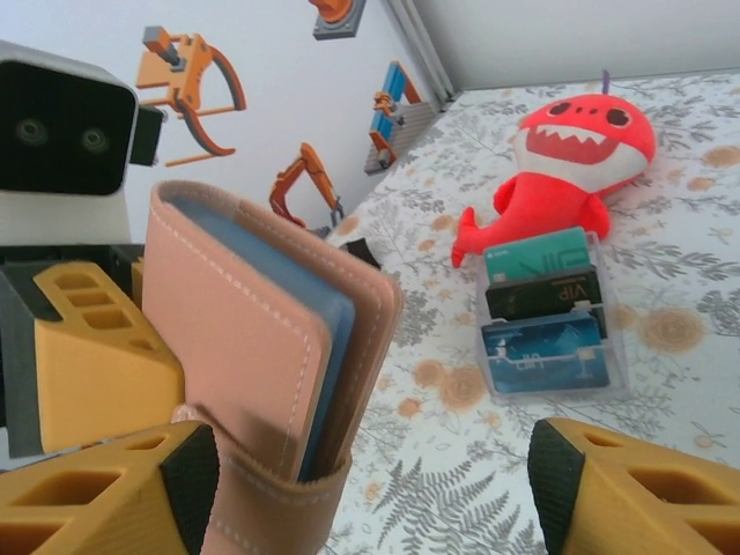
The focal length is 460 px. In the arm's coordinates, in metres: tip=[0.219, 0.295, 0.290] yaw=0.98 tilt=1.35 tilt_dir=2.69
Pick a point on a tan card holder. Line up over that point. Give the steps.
Tan card holder: at (252, 349)
Where the gripper would land: (374, 442)
Error right in the picture ≈ -0.012 m
Error up in the picture ≈ 0.011 m
Picture right, in the arm's axes = (cos(yaw), sin(yaw)) = (cos(0.98), sin(0.98)) = (0.557, 0.830)
Picture up, in the arm's axes = (-sin(yaw), cos(yaw)) = (-0.830, 0.557)
Move = error right · picture right + error up · picture up = -0.012 · (0.557, 0.830) + 0.011 · (-0.830, 0.557) = (-0.016, -0.004) m
Target = tip + move = (0.219, 0.295) + (-0.016, -0.004) = (0.203, 0.291) m
Distance to move = √((-0.016)² + (-0.004)²) = 0.016 m
Lined up before the move (within 0.02 m)? 0.016 < 0.02, so yes
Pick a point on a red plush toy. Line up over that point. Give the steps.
Red plush toy: at (582, 147)
Where the gripper would land: (374, 442)
Error right in the picture ≈ 0.116 m
Error up in the picture ≈ 0.348 m
Picture right, in the arm's axes = (cos(yaw), sin(yaw)) = (cos(0.98), sin(0.98)) = (0.557, 0.830)
Picture up, in the arm's axes = (-sin(yaw), cos(yaw)) = (-0.830, 0.557)
Move = error right · picture right + error up · picture up = 0.116 · (0.557, 0.830) + 0.348 · (-0.830, 0.557) = (-0.224, 0.290) m
Target = tip + move = (0.219, 0.295) + (-0.224, 0.290) = (-0.005, 0.585) m
Distance to move = √((-0.224)² + 0.290²) = 0.366 m
Lined up before the move (within 0.02 m)? 0.366 ≥ 0.02, so no
